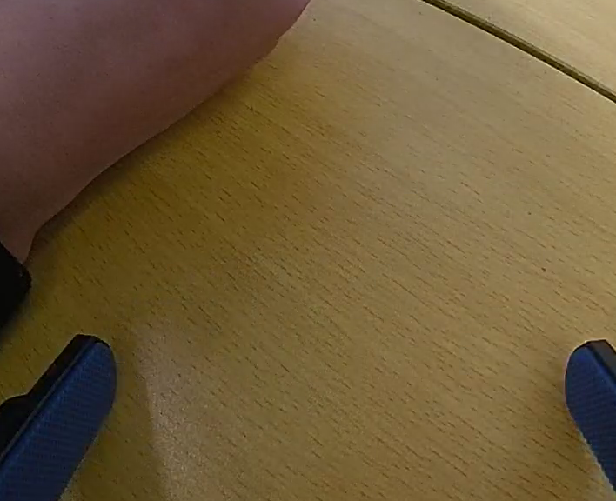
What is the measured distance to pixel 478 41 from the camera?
17.7 centimetres

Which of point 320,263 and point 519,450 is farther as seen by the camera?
point 320,263

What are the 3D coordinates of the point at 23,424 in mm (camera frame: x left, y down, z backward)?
(51, 32, -83)

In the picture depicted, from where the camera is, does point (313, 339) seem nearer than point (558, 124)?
Yes

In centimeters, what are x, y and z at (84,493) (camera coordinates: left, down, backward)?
(5.3, 5.8, -10.9)

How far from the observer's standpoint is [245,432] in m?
0.12

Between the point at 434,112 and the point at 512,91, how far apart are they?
0.03m

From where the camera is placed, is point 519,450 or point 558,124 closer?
point 519,450

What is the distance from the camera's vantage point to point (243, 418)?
0.387ft

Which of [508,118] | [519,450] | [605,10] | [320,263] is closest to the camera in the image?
[519,450]

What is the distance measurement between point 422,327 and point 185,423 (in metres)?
0.06

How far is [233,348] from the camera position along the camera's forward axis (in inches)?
4.98

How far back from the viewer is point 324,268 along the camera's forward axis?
136 mm

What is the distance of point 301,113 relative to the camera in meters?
0.16

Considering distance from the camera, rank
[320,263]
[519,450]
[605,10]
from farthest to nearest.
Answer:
[605,10]
[320,263]
[519,450]

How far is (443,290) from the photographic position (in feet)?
0.43

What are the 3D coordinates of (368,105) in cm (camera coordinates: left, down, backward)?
(-1.9, -4.5, -16.3)

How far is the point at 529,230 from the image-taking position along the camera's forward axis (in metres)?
0.14

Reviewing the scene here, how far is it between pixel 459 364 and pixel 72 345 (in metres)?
0.09

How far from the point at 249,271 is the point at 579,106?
12.1 cm

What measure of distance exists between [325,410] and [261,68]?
0.11 m

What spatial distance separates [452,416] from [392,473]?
1.9cm

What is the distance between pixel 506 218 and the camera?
0.459 feet
